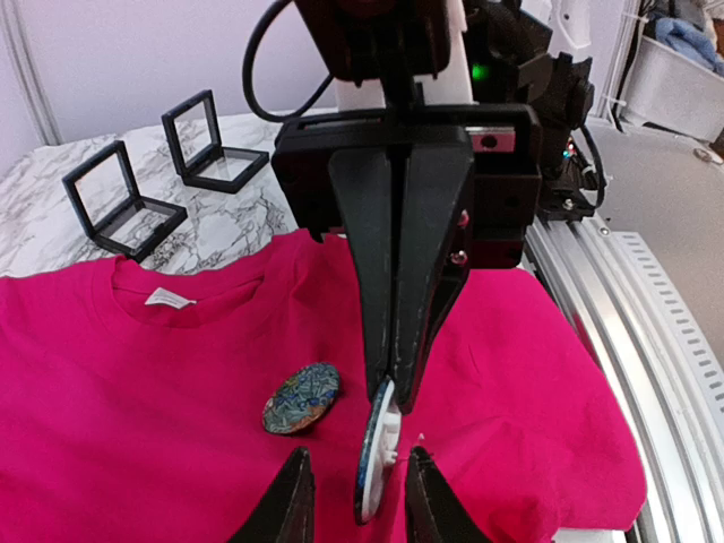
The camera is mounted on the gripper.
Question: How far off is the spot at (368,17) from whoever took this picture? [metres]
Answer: About 0.082 m from the camera.

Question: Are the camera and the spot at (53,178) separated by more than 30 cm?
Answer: yes

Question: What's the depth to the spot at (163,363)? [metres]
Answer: It's about 0.214 m away.

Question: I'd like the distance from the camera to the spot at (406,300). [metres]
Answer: 0.104 m, roughly.

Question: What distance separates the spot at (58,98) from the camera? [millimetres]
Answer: Roughly 504 mm.

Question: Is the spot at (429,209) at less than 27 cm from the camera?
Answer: yes

